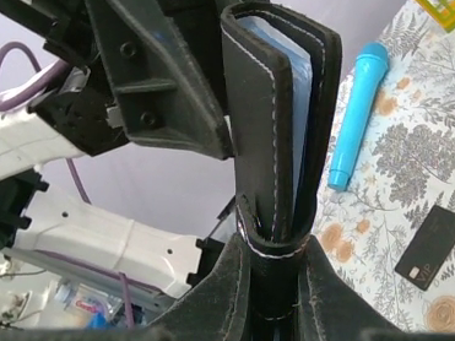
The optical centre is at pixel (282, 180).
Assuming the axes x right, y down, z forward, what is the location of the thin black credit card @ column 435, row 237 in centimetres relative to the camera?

16.0, 6.0, 50.3

